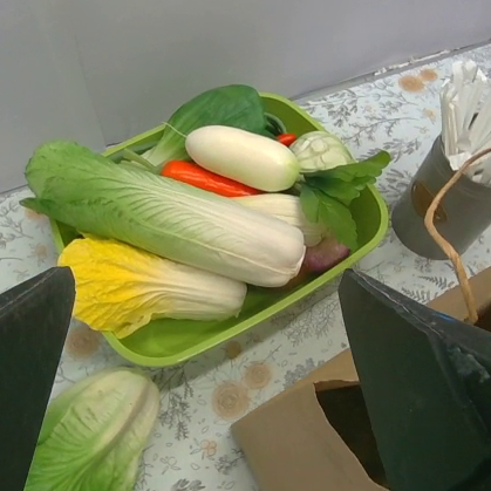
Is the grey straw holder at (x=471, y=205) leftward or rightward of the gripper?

right

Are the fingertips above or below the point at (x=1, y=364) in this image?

above

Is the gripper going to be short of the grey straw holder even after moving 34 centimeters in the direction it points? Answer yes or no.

no

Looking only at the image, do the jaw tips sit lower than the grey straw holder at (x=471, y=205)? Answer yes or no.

yes

